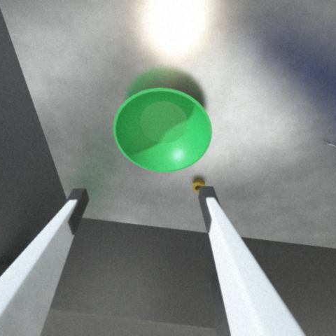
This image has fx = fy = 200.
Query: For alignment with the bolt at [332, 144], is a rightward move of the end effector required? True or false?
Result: true
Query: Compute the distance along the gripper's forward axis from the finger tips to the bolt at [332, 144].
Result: 133 mm
